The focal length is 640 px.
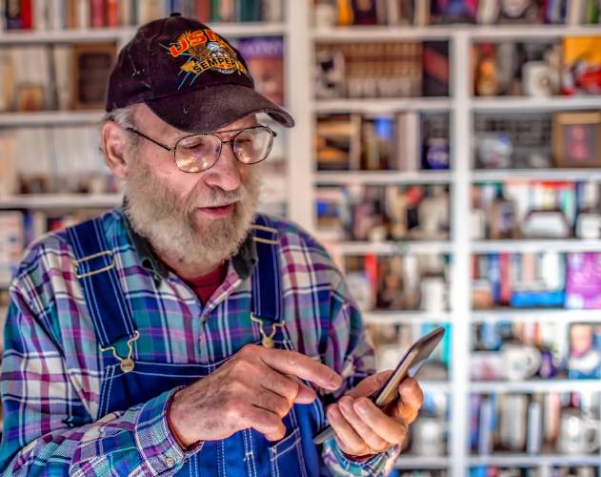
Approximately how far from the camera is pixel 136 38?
3.67ft

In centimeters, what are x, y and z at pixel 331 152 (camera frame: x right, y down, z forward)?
(15, -41, 307)

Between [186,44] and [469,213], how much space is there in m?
2.16

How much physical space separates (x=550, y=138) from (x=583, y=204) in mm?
354

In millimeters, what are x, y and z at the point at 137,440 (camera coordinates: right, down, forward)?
(-231, 285, 910)

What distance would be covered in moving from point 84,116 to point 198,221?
6.89 feet

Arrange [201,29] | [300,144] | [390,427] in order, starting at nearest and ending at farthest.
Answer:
[390,427] → [201,29] → [300,144]

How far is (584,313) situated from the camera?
304 cm

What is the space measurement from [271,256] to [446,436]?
7.37 feet

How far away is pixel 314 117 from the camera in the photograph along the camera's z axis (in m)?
3.08

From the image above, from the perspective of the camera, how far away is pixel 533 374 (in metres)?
3.12

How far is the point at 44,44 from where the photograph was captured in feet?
9.99

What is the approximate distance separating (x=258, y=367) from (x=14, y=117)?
8.45 feet

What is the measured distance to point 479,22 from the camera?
3.01 metres

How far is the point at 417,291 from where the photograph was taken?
3145 mm

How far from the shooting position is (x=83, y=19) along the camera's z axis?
2.97m

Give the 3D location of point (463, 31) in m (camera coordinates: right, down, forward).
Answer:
(0.74, -0.93, 2.91)

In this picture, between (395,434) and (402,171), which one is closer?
(395,434)

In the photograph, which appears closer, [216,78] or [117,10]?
[216,78]

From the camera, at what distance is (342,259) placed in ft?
10.2

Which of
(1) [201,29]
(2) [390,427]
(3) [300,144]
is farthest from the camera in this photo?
(3) [300,144]

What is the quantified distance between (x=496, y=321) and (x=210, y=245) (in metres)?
2.32

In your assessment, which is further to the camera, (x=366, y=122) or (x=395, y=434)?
(x=366, y=122)
